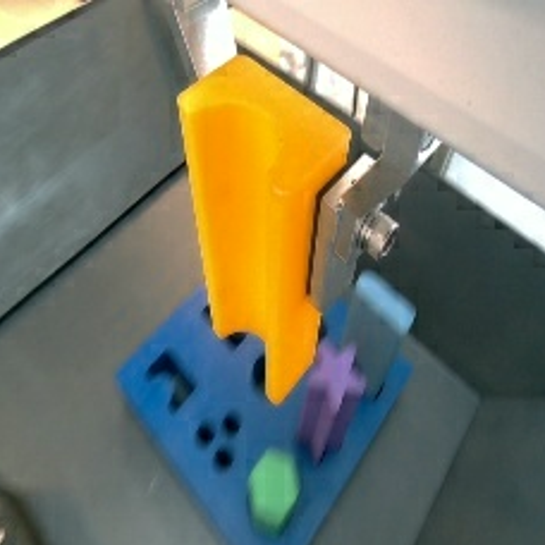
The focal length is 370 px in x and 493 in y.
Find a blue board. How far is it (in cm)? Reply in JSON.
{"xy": [201, 402], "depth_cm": 38.4}
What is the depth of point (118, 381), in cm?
39.3
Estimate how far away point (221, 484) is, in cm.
35.0
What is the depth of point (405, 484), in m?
0.400
